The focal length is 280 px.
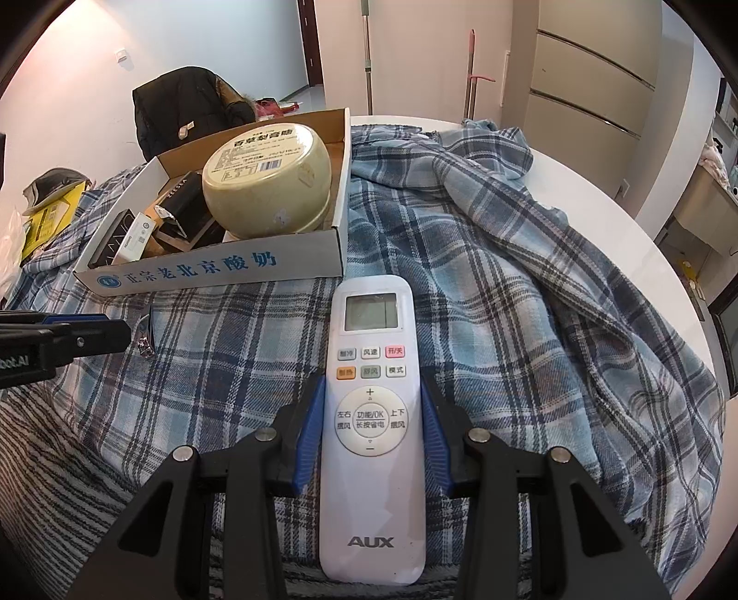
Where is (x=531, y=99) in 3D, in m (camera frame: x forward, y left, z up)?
(0.661, -0.568, 0.729)

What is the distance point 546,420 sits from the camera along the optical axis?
10.0 centimetres

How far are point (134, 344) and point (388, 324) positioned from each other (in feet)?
0.571

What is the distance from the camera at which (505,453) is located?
6.7 cm

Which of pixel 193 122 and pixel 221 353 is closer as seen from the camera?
pixel 221 353

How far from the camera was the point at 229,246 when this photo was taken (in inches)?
5.33

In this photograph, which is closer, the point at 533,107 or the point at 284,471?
the point at 284,471

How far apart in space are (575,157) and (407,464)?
1.221 metres

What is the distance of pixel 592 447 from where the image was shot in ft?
0.266

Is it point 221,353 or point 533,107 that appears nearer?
point 221,353

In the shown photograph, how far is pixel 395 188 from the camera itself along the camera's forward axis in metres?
0.219

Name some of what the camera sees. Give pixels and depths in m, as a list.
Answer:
- white AUX remote control (372, 406): 0.108 m

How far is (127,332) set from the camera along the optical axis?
121mm

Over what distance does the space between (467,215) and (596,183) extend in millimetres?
1168

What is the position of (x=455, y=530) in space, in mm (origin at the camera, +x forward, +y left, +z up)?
(88, -37, -93)

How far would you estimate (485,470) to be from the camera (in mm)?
62

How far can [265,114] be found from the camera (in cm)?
193.1

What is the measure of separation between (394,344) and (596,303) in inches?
4.48
